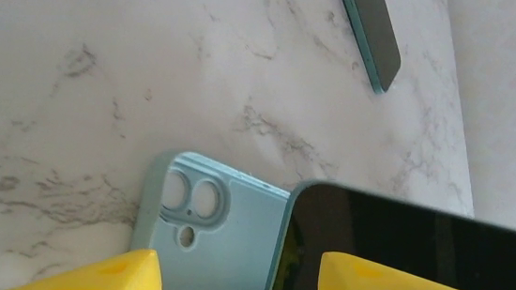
- how much further forward from the gripper tips to the dark phone
Answer in cm. Return JSON.
- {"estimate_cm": 3.8}
- Is my end effector aligned on the case inside 3.1 centimetres? Return JSON.
- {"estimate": false}
- Compared with the jaws, is the dark phone on the left or the right? Return JSON.
- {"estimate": "right"}
